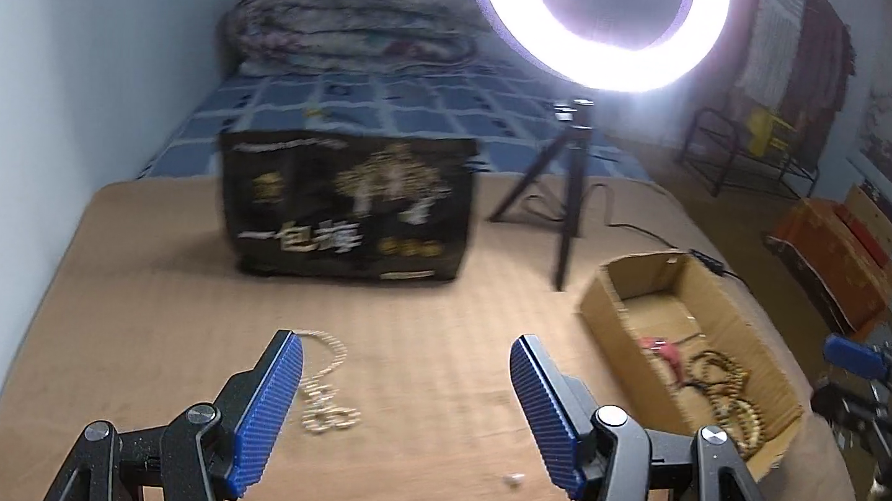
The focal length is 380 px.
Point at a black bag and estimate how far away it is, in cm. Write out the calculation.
Position in the image: (313, 204)
Edge pixels: (222, 199), (470, 211)
Span in the image = √((470 − 222)² + (211 − 199)²) = 248 px
Real span ≈ 23.0 cm
Depth = focal length × real span ÷ span in the image = 380 × 23.0 ÷ 248 = 35.2 cm
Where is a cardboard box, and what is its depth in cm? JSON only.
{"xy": [664, 295], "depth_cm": 38.4}
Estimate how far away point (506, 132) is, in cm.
76.1
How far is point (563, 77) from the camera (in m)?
0.316
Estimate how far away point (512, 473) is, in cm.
23.5
